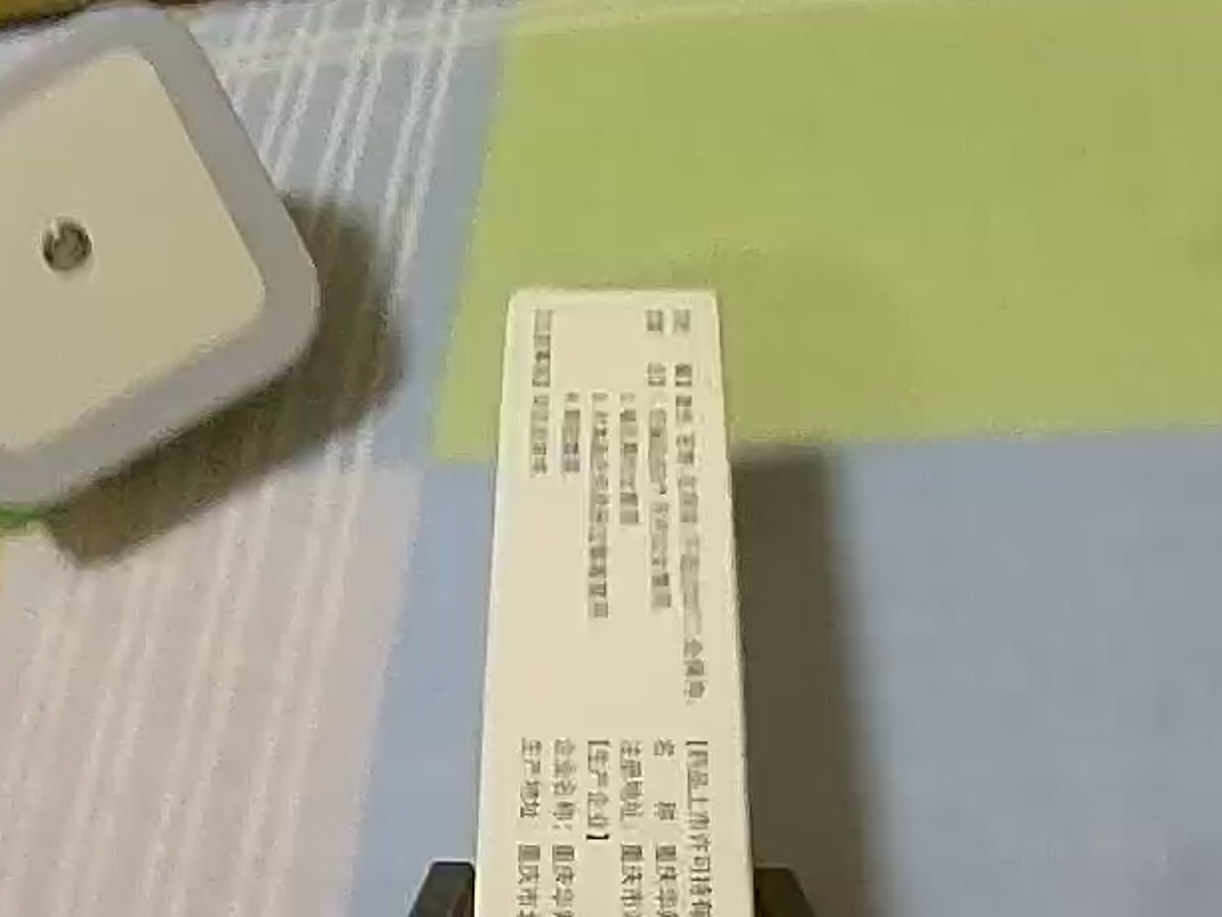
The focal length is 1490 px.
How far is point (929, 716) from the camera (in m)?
0.188
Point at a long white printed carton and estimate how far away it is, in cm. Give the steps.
Location: (624, 644)
Edges: (477, 802), (746, 802)
Apparent size = 746 - 477 = 269 px
Actual size ≈ 2.3 cm
Depth = focal length · actual size / apparent size = 1490 · 2.3 / 269 = 12.7 cm
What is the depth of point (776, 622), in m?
0.200
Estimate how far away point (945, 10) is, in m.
0.251
